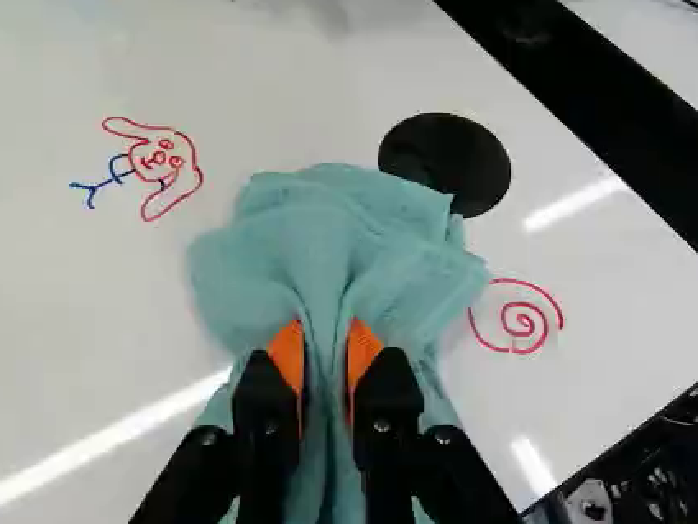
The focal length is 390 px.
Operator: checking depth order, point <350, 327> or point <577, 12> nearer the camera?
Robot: Point <350, 327>
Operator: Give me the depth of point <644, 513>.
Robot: 71.9 cm
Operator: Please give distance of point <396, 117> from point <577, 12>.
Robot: 19.4 cm
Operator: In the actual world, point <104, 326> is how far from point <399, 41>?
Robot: 30.3 cm
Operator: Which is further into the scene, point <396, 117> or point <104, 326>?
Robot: Point <396, 117>
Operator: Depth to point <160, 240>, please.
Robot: 23.7 cm
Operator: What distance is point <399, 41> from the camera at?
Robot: 32.6 cm
